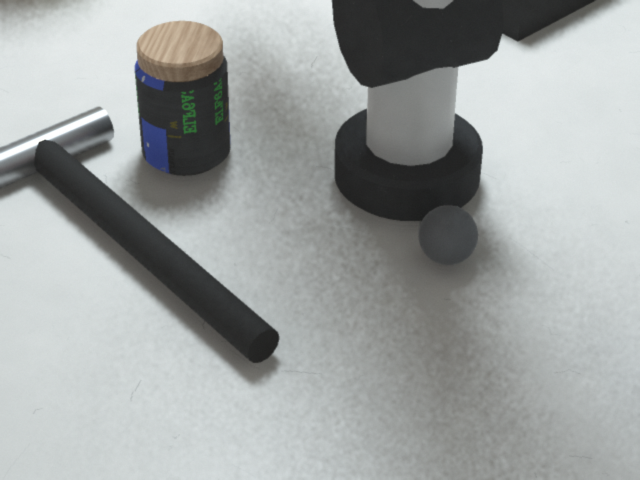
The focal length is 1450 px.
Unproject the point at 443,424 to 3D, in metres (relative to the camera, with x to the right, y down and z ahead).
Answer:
(0.073, 0.110, 0.863)

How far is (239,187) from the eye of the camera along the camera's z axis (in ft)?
3.41

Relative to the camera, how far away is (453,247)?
3.116 feet

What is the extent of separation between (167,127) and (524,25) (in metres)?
0.34

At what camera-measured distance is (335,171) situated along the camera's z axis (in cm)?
103.4

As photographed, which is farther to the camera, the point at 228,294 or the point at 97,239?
the point at 97,239

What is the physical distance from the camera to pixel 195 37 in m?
1.01

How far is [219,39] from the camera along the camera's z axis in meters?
1.01

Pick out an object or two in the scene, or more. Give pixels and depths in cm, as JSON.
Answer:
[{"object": "jar", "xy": [182, 97], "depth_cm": 99.9}, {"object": "ball", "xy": [448, 235], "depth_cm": 94.8}]

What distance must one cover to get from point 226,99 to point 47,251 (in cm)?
16.6

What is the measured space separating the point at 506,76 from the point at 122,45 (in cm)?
31.2

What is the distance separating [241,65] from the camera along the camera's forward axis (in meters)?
1.16

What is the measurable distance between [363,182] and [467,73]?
20.3 centimetres

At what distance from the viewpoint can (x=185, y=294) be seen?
925mm

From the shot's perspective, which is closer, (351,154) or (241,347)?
(241,347)

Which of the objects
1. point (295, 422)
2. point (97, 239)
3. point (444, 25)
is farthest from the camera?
point (97, 239)

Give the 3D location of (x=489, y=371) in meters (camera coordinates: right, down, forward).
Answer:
(0.105, 0.081, 0.897)

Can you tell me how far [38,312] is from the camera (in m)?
0.94
